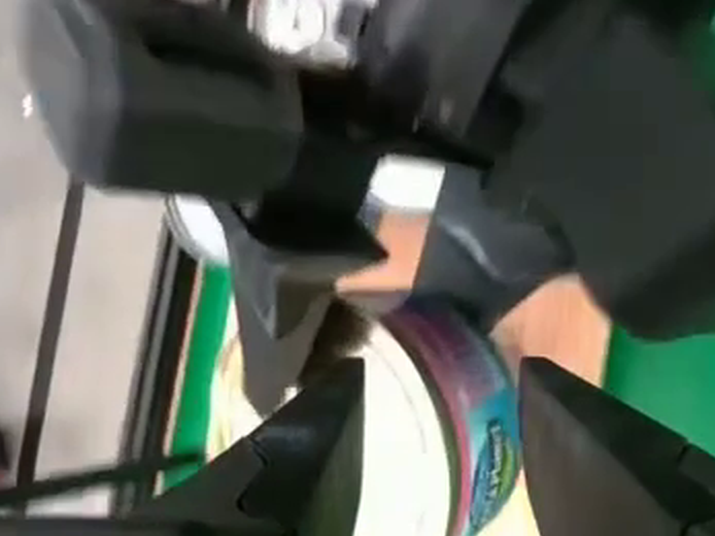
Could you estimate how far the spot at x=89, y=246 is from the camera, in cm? 172.6
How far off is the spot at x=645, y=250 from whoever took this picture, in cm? 11.0
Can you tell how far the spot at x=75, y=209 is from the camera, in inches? 69.8
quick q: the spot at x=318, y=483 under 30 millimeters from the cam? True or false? False.
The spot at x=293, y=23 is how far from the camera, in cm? 32.8
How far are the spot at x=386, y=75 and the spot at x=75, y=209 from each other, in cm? 179.8
